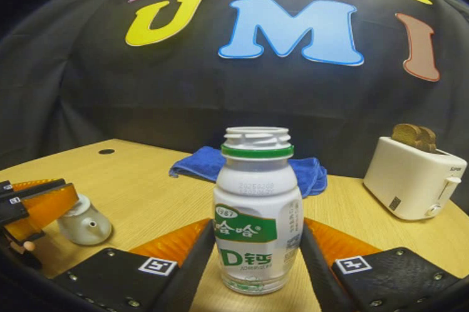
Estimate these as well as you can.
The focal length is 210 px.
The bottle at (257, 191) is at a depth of 110 mm.
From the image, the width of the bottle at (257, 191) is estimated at 54 mm.
